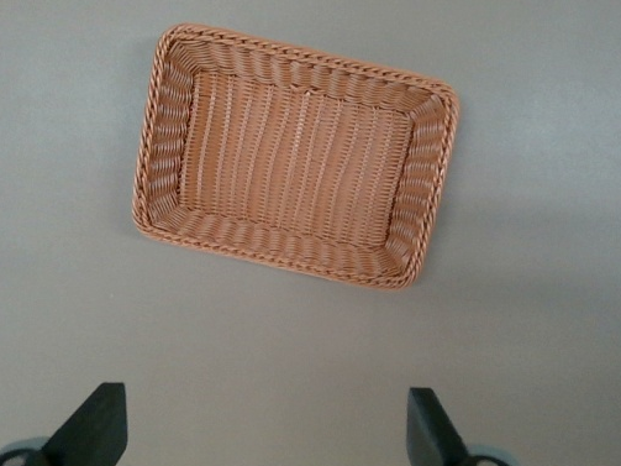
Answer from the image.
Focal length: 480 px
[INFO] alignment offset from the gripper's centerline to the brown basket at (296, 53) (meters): 0.009 right, then 0.227 up
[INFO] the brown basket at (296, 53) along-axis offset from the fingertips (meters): 0.386
